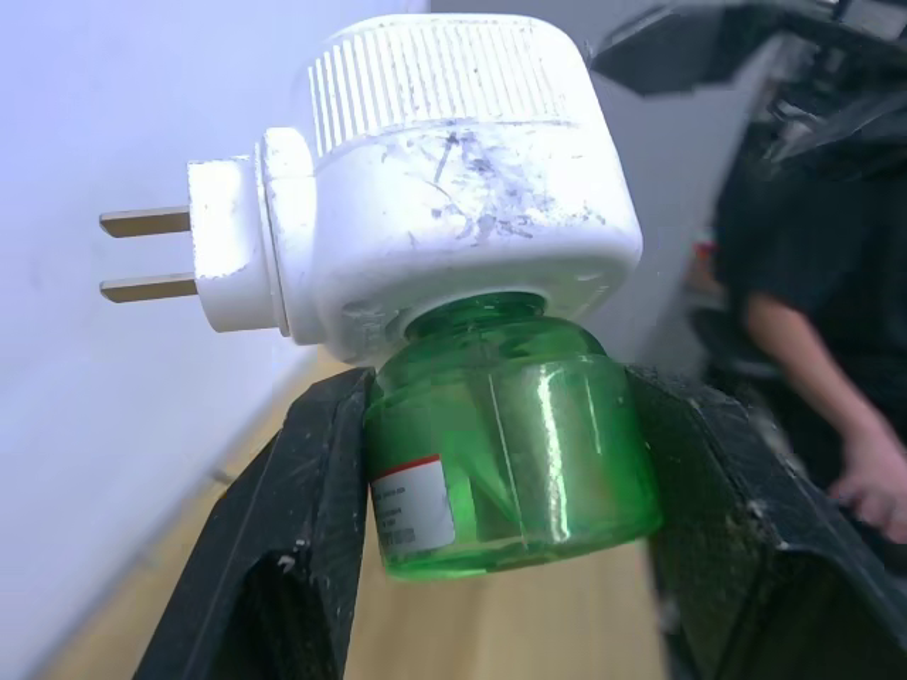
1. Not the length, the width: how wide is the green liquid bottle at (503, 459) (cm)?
About 4.0 centimetres across.
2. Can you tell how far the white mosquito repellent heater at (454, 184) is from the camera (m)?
Close to 0.078 metres.
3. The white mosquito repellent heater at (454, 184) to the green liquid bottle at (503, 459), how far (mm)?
Best guess: 39 millimetres.
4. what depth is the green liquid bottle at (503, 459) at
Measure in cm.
That's 7.4 centimetres.
